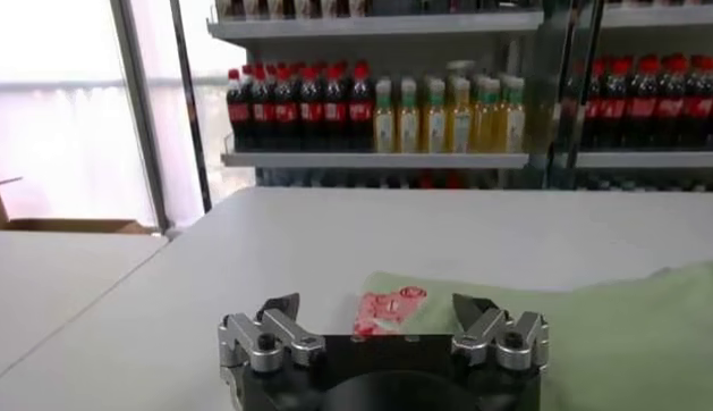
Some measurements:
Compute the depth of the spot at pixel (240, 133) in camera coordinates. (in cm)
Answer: 113.0 centimetres
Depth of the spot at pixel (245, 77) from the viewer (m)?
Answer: 1.108 metres
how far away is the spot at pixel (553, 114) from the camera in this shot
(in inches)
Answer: 36.6 inches
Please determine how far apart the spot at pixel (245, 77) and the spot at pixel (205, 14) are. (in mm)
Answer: 695 millimetres
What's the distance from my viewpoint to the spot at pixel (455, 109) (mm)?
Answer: 1046 millimetres
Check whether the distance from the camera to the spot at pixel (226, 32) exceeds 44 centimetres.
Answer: Yes
